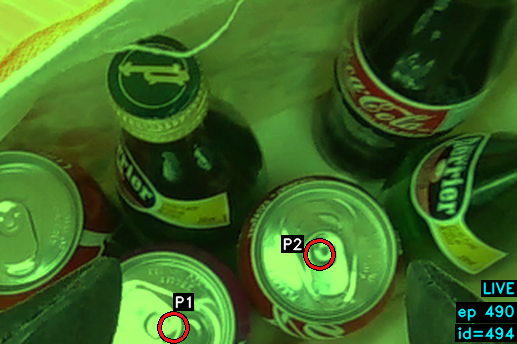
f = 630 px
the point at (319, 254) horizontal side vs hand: Right.
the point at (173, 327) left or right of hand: Left.
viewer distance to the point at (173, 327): 226mm.
